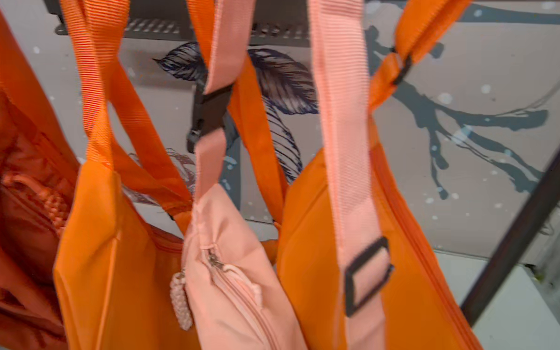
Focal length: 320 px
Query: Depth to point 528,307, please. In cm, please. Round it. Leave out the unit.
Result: 53
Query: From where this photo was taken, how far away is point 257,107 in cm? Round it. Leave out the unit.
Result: 29
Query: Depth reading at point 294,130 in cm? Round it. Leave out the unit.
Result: 60
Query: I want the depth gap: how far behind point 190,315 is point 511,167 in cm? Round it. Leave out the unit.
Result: 24
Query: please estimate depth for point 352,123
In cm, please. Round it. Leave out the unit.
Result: 16
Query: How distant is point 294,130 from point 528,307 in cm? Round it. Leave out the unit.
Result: 45
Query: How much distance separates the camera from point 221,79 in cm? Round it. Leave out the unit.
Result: 23
